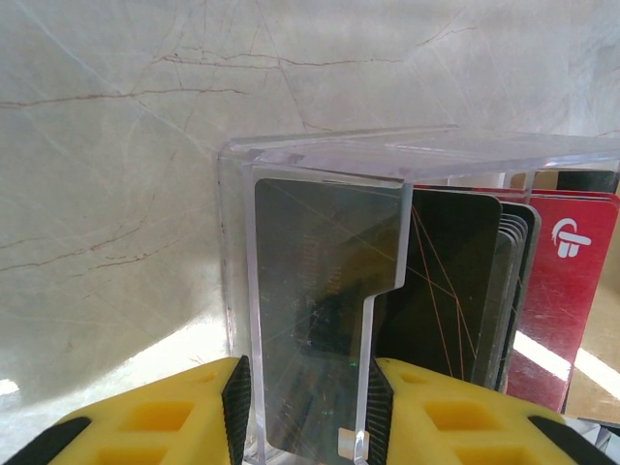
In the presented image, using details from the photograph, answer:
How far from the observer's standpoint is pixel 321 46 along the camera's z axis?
102mm

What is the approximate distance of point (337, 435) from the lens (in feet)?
0.346

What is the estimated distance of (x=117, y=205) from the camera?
0.277ft

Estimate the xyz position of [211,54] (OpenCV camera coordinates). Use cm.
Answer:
(-2.1, -4.1, 8.7)

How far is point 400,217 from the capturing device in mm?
77

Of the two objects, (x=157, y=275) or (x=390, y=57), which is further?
(x=390, y=57)

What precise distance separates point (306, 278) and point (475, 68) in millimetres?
108

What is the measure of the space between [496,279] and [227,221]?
0.066 meters

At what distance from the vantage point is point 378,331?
0.089m

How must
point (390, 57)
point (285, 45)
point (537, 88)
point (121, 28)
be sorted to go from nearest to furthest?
point (121, 28)
point (285, 45)
point (390, 57)
point (537, 88)

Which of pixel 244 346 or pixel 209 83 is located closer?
pixel 209 83

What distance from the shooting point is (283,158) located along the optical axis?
0.096m

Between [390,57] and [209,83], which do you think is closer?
[209,83]

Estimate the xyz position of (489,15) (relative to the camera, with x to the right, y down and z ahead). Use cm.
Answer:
(6.8, -8.0, 13.7)

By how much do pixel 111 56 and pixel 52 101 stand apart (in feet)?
0.047

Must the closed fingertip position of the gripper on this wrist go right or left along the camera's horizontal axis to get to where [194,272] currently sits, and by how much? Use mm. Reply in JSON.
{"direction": "left", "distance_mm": 30}

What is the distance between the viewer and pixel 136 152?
0.275 ft

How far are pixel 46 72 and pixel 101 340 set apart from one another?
0.060m

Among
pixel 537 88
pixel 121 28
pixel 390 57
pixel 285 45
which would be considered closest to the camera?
pixel 121 28

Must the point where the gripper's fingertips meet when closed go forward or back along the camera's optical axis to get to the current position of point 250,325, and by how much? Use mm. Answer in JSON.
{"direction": "forward", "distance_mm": 18}

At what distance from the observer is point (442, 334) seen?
0.084m

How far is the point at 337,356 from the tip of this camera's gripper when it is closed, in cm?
0.9

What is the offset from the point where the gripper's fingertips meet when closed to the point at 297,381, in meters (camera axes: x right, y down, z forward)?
(-0.003, 0.006, 0.013)

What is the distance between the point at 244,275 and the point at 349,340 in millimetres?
35

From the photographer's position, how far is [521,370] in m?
0.111

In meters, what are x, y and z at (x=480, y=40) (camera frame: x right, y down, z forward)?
(0.064, -0.071, 0.138)
